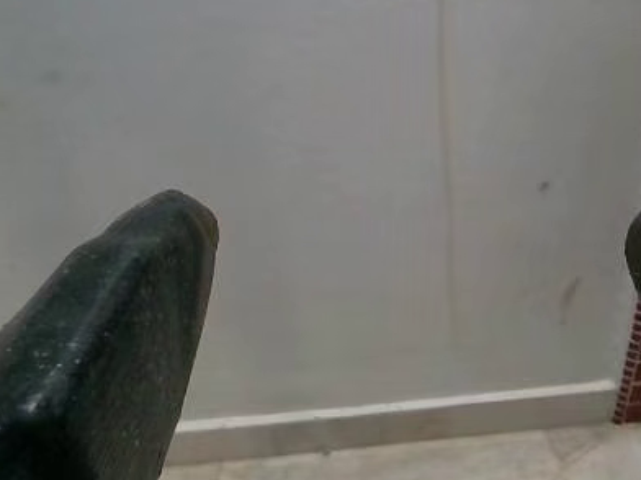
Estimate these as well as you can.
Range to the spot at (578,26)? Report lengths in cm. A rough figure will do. Close to 78 centimeters.
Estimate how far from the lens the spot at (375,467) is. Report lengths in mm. Approximately 1110 millimeters.
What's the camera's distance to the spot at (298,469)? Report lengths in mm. Somewhere near 1126 millimeters.
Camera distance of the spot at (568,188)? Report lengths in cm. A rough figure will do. Depth: 89 centimeters.
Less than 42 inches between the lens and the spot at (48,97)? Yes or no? Yes
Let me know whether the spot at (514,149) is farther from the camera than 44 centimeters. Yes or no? Yes
